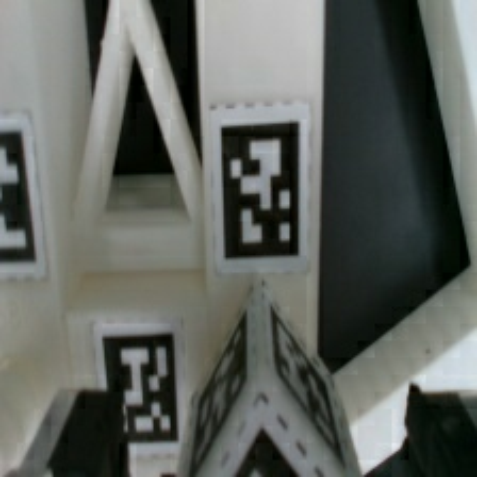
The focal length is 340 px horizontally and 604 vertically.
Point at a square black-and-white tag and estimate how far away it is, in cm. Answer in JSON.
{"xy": [260, 152], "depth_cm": 8.4}
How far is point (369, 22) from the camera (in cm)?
17.2
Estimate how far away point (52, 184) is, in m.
0.088
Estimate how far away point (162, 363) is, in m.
0.095
